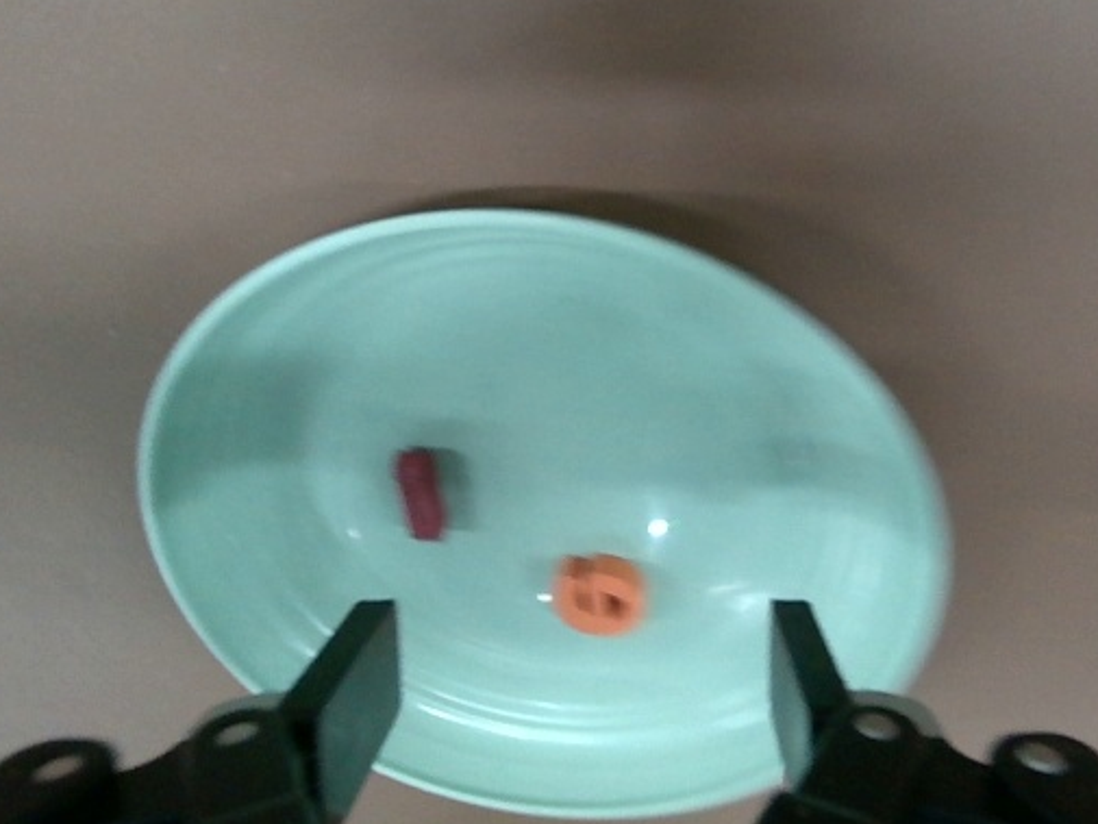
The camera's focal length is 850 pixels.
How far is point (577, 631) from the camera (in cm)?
24.3
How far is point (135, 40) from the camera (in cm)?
17.8
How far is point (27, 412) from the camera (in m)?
0.229
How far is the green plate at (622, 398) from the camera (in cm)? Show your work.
True span ≈ 19.2 cm
Edges: (141, 434), (945, 594)
Span in the image = √((945 − 141)² + (594 − 434)²) = 820 px
Distance = focal length × true span / span in the image = 850 × 19.2 / 820 = 19.9 cm
